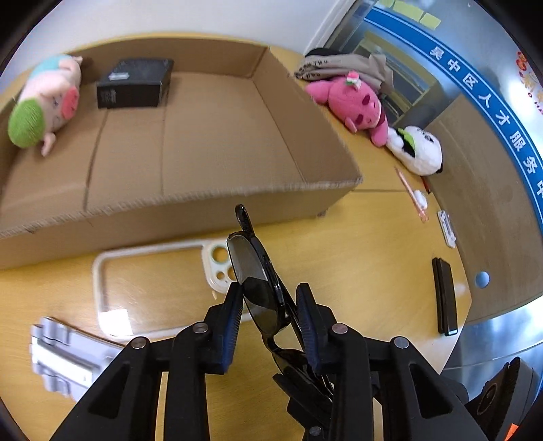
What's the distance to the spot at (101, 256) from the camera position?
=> roughly 136 mm
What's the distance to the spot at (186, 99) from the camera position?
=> roughly 254 mm
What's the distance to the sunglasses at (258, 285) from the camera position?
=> roughly 106 mm
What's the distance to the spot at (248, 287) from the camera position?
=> roughly 113 mm
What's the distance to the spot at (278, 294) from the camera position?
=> roughly 97 mm
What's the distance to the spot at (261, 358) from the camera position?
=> roughly 163 mm
